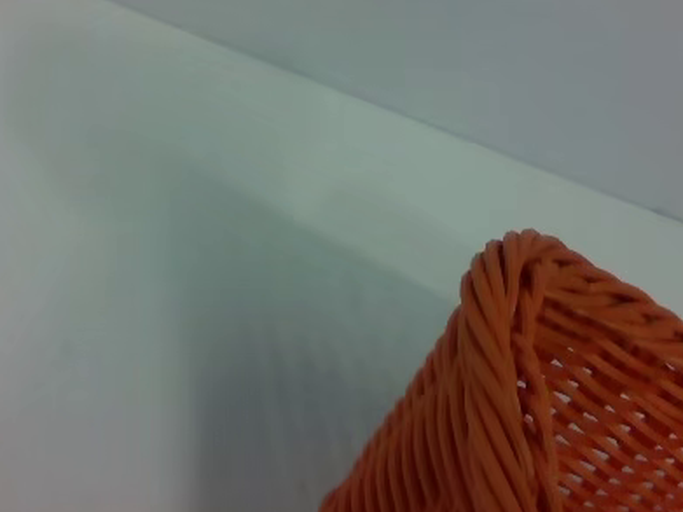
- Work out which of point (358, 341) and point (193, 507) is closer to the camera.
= point (193, 507)
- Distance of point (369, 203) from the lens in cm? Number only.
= 41.8
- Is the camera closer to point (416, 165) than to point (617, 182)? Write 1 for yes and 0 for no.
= 1
